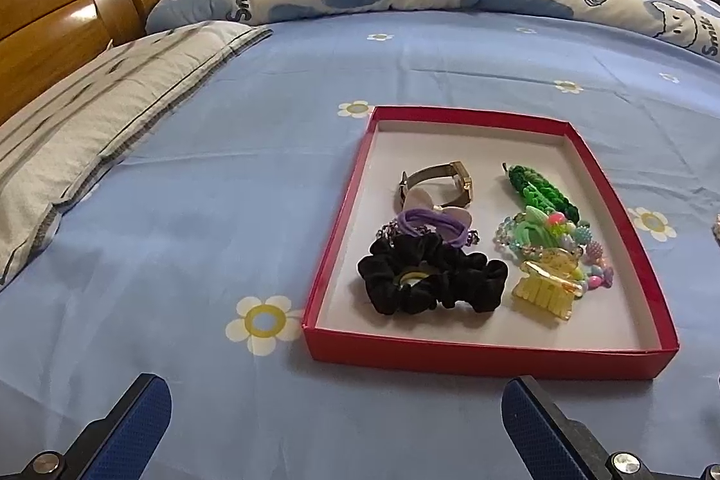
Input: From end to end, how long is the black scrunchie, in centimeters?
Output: 8.8 centimeters end to end.
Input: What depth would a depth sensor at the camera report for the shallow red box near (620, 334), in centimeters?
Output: The depth is 19.8 centimeters.
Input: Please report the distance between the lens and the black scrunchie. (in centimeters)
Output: Depth: 21.6 centimeters.
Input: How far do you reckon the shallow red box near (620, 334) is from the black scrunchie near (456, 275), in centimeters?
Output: 11.6 centimeters
